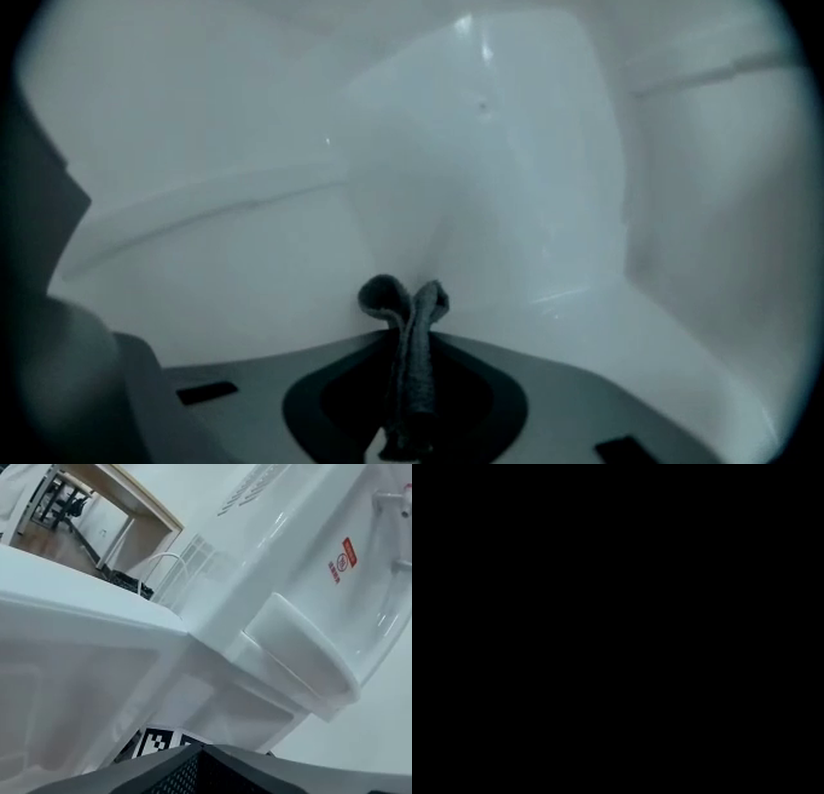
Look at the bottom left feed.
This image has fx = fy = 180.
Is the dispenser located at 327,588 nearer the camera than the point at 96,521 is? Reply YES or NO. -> YES
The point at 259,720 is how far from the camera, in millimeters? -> Around 267 millimeters.
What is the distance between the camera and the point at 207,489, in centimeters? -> 116.6 centimeters.
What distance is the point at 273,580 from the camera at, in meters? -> Depth: 0.118 meters.
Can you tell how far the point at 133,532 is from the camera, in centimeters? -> About 148.8 centimeters.
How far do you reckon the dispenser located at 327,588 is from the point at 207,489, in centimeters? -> ~139.2 centimeters
